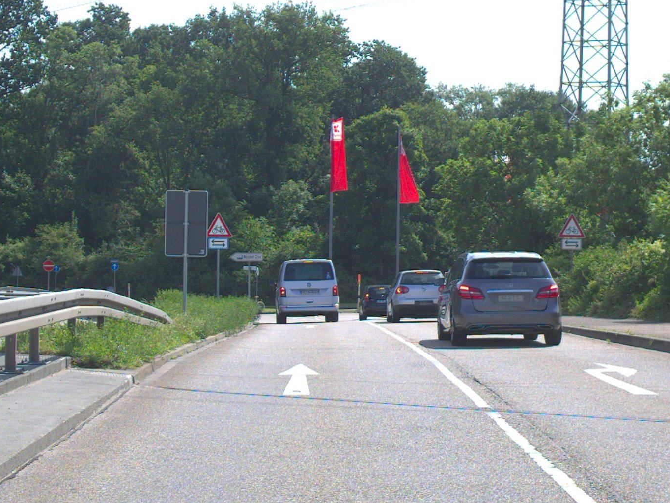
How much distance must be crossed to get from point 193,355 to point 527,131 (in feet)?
160

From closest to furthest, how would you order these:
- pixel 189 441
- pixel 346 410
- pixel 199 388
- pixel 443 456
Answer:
pixel 443 456
pixel 189 441
pixel 346 410
pixel 199 388

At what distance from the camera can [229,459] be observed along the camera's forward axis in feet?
39.7

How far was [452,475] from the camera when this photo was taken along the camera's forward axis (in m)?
11.3

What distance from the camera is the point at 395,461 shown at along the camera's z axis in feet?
39.5

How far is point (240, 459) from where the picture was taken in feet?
39.4

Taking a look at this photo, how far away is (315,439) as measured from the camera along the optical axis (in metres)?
13.4

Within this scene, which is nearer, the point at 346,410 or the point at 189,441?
the point at 189,441

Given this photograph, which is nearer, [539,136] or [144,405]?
[144,405]

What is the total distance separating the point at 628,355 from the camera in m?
24.5

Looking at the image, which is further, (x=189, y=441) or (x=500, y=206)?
(x=500, y=206)

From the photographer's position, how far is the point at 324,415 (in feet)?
49.7

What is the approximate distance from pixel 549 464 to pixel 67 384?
6588mm

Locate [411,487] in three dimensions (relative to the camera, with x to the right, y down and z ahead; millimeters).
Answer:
(487, 1489, 10707)

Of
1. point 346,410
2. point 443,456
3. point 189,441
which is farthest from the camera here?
point 346,410

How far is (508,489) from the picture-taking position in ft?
35.0

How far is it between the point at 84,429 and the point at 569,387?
22.5ft

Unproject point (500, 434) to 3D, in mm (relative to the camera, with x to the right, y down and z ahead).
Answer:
(1366, 1493, 13850)

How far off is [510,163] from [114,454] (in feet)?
192

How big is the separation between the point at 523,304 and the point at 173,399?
10.4m

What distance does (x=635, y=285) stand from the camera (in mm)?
43029

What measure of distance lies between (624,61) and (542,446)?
61.8 meters

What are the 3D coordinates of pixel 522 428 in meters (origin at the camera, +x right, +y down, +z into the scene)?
(1.58, 1.47, 14.18)
